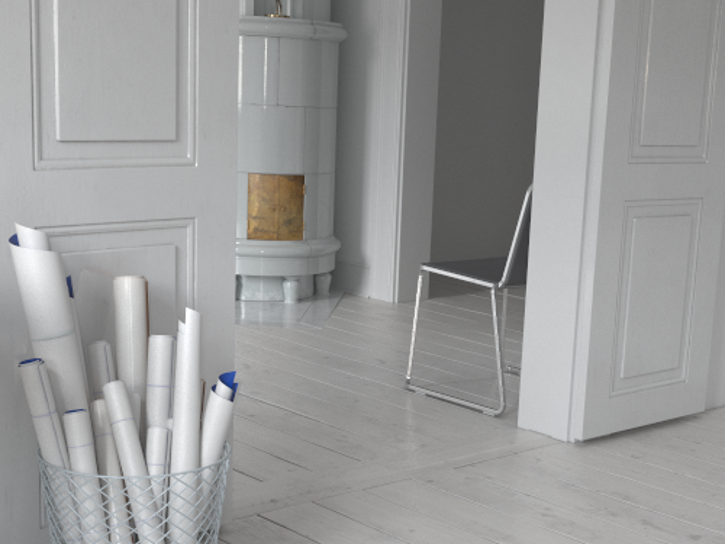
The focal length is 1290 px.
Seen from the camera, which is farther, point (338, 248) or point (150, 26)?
point (338, 248)

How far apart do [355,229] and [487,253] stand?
161cm

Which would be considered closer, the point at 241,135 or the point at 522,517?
the point at 522,517

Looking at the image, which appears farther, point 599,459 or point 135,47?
point 599,459

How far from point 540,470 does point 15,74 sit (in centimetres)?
191

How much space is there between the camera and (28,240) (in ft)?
8.22

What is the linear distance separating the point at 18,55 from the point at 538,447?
6.83 ft

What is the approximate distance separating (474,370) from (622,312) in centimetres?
110

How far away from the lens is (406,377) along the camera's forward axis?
4.68 m

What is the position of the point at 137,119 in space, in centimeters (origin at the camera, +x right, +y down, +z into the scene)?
(-47, -32, 278)

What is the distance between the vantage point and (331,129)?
20.9ft

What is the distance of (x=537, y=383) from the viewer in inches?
162

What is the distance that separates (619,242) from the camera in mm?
3946

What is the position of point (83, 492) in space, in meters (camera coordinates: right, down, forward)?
(-0.52, 0.41, 2.43)

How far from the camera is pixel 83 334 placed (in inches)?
108

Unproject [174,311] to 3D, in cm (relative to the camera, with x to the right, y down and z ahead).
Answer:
(-42, 9, 292)

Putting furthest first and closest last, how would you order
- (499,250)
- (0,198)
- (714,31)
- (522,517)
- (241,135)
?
1. (499,250)
2. (241,135)
3. (714,31)
4. (522,517)
5. (0,198)

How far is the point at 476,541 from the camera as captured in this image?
3.11 meters

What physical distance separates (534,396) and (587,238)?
559 mm

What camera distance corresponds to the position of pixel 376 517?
3272 millimetres

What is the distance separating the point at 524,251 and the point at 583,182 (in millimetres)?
475

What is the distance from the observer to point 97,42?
2682mm

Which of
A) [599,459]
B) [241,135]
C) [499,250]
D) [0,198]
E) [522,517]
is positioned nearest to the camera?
[0,198]
